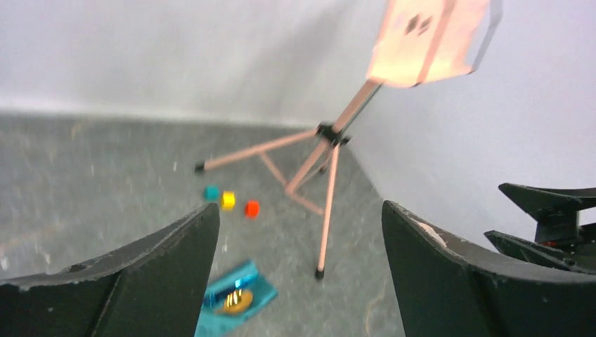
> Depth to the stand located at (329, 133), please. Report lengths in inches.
Roughly 24.4 inches.
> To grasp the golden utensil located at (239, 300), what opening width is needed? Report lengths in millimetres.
Approximately 42 millimetres.
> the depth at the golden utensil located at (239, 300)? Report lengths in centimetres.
The golden utensil located at (239, 300) sits about 55.3 centimetres away.
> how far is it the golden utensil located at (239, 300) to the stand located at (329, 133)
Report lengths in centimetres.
36.3 centimetres
